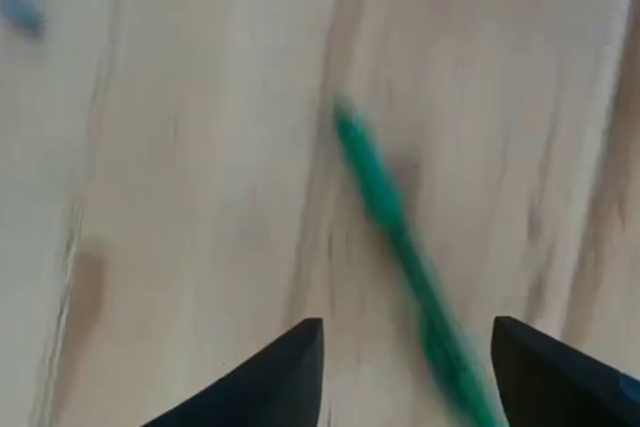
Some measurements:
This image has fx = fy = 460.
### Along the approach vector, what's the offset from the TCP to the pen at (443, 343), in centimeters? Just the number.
4.3

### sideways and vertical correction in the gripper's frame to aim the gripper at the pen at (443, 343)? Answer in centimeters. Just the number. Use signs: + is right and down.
[+1.4, +2.8]

